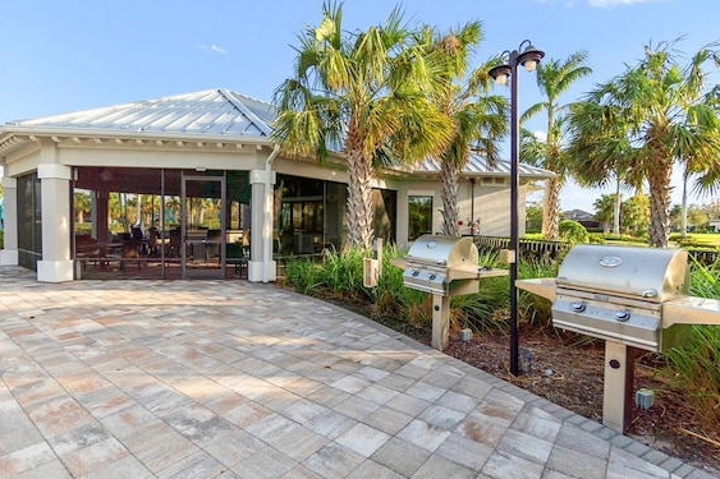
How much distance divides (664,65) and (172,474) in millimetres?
11217

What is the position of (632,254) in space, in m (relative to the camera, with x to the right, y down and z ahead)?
(1.91, 0.11, 2.57)

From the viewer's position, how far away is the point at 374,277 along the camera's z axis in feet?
18.2

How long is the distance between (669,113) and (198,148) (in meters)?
10.5

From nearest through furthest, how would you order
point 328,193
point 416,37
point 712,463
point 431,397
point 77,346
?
point 712,463
point 431,397
point 77,346
point 416,37
point 328,193

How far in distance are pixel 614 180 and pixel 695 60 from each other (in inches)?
114

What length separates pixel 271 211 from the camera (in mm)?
9149

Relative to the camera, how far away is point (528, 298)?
5232 mm

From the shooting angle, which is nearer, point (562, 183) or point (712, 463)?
point (712, 463)

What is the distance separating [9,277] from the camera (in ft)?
30.3

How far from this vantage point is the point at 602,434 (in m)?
2.65

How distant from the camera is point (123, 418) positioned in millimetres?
2823

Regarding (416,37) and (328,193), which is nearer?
(416,37)

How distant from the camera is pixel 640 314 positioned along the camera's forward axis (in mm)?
2412

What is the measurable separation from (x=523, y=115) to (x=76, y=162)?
18598 millimetres

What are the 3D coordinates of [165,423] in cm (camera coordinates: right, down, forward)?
(-144, 136, 275)

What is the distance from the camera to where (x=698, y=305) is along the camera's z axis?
7.55 feet

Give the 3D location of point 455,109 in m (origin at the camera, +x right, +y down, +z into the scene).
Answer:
(2.60, -3.53, 10.02)

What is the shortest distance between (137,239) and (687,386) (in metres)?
10.6

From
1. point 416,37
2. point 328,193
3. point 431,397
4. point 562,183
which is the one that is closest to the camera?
point 431,397

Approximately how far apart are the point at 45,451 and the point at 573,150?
33.6 ft

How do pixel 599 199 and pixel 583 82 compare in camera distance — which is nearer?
pixel 583 82

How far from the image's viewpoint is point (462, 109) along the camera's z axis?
32.8ft
